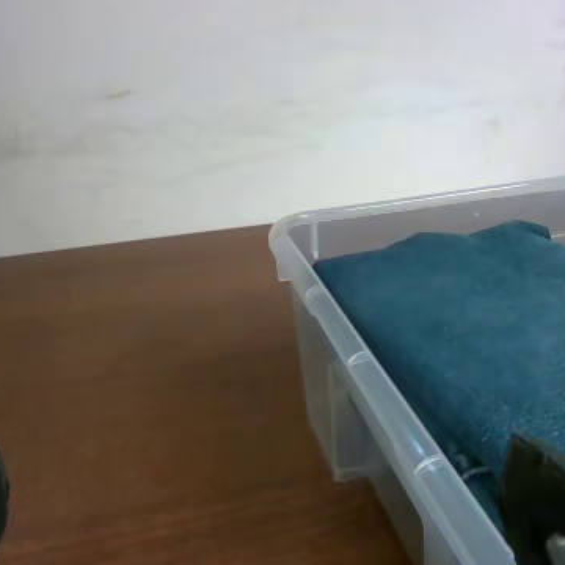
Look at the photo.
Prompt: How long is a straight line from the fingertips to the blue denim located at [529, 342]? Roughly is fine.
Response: 16 centimetres

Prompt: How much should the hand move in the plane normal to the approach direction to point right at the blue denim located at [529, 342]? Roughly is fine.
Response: right: 11 centimetres; down: 4 centimetres

